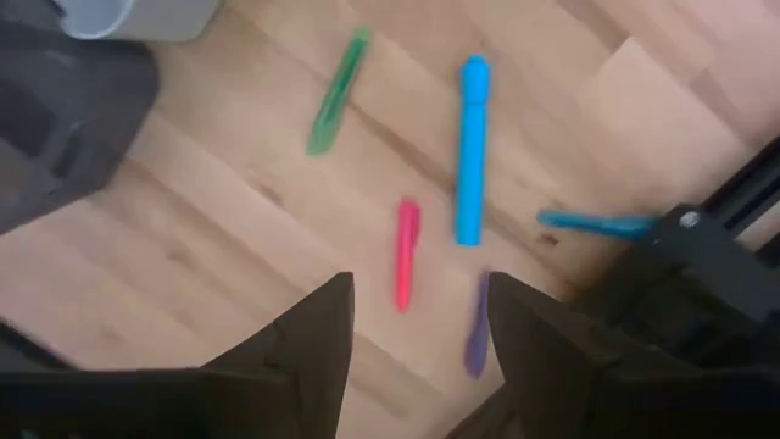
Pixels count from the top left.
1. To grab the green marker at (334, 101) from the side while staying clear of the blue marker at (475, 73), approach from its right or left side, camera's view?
left
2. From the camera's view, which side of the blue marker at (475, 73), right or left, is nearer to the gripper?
left
